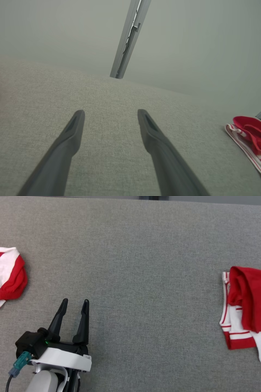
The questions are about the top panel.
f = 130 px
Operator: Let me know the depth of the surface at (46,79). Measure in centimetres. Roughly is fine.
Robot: Close to 25 cm.
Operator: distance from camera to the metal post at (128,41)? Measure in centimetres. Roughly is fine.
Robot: Approximately 61 cm.
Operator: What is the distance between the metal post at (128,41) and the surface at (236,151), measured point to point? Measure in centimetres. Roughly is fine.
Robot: Around 54 cm.
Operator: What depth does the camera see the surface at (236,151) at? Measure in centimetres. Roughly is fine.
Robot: 26 cm from the camera.
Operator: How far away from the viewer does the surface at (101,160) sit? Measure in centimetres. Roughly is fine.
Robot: Estimated at 15 cm.
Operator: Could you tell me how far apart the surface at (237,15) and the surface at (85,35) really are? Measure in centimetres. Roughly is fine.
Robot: They're about 66 cm apart.
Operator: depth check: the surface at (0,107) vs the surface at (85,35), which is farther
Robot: The surface at (85,35), it's more distant.
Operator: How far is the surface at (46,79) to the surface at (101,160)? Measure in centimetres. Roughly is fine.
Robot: approx 20 cm
